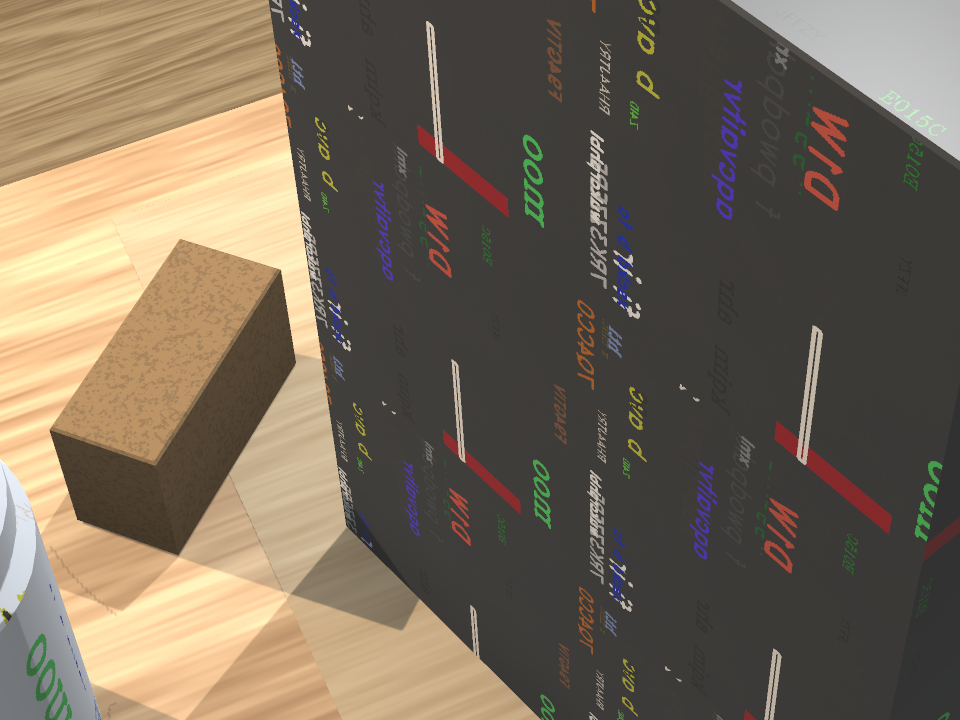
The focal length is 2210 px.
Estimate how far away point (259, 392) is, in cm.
68.6
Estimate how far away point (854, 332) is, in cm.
38.5
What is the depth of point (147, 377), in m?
0.65
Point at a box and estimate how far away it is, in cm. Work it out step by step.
Pixel: (175, 396)
Endpoints: (93, 525), (255, 262)
Span in pixels = √((255 − 93)² + (525 − 262)²) = 309 px
True span ≈ 9.3 cm
Depth = focal length × true span / span in pixels = 2210 × 9.3 / 309 = 66.5 cm
